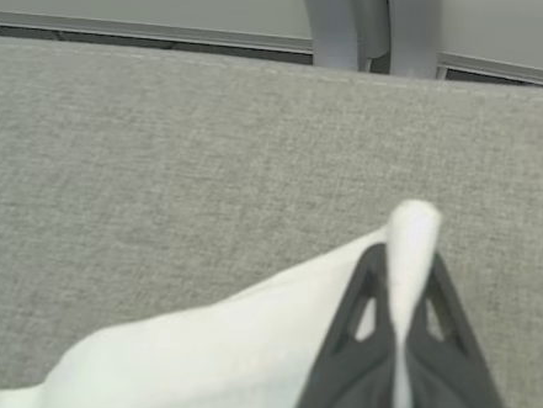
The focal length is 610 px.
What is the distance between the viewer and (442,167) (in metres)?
0.16

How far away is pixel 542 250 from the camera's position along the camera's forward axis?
0.14 m

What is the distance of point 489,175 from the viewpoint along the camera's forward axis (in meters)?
0.15

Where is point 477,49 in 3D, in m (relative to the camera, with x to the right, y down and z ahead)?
(0.168, -0.128, 0.482)

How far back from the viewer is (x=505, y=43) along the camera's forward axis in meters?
0.47

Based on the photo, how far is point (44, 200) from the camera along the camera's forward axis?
17.9cm

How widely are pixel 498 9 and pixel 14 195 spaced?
0.39 meters

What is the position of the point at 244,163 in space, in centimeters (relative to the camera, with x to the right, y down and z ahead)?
(-0.7, -1.1, 17.4)

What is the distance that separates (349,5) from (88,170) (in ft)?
1.12

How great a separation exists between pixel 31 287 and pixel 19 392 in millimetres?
28

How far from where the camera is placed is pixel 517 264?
0.14 meters

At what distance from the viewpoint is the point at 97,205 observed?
0.17 metres

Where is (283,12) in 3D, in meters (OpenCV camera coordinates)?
(0.012, -0.156, 0.509)

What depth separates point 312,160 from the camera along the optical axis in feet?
0.56

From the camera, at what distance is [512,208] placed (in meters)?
0.15
